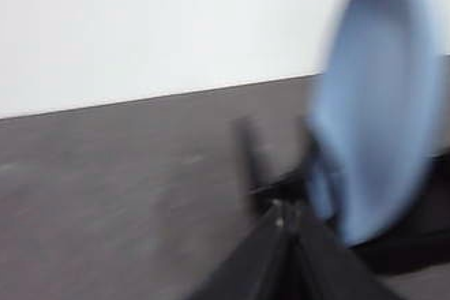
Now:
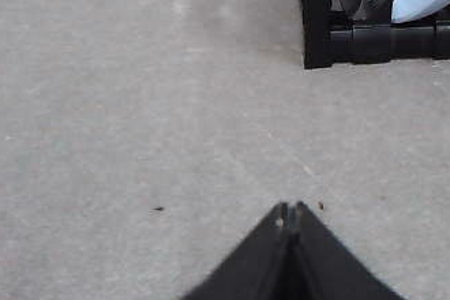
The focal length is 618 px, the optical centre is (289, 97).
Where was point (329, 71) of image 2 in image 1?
hidden
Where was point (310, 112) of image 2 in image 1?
out of view
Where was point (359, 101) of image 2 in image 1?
out of view
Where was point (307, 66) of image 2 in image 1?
hidden
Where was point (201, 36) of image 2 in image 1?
[171, 274]
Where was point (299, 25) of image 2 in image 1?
hidden
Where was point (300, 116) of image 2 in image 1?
out of view
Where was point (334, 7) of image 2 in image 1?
hidden
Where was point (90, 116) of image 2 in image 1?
out of view
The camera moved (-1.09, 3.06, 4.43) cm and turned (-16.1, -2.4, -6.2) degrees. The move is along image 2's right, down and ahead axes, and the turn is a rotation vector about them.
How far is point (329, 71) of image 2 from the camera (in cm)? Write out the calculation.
Same point in image 1: hidden, so can't triangulate
Depth by eye ≈ 36.9 cm
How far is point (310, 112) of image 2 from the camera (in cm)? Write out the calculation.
Same point in image 1: out of view, so can't triangulate
Depth by eye ≈ 33.7 cm
